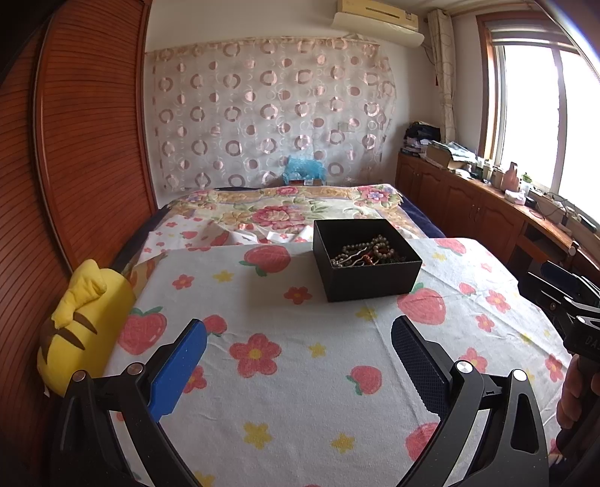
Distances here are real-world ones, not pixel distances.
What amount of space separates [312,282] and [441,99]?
232.3cm

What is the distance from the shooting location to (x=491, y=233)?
3.602 ft

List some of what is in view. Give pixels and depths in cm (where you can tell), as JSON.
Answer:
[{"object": "yellow plush toy", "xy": [83, 326]}, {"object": "black box", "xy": [365, 258], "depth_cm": 32.6}, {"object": "wooden wardrobe", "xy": [75, 149]}, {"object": "strawberry-and-flower cloth", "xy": [300, 374], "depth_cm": 21.2}, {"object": "floral blanket", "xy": [281, 214], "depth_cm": 119.8}]

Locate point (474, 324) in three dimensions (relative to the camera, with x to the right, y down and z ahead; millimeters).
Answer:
(249, 99, 248)

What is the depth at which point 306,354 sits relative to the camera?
0.765ft

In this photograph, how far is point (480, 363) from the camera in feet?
0.641

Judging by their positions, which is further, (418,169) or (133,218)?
(418,169)

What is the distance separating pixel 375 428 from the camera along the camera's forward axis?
0.158 m

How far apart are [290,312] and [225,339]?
0.086 metres

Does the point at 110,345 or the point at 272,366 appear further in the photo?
the point at 110,345

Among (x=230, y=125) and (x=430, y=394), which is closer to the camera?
(x=430, y=394)

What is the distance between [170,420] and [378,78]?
2.504m

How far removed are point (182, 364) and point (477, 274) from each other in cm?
46.5

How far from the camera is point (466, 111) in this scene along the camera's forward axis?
4.560 feet

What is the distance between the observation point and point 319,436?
15.6cm

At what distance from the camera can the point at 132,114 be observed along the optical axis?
2.555 ft

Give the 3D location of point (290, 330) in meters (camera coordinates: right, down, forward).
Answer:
(-0.011, 0.089, 0.260)

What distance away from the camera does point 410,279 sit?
0.292 m
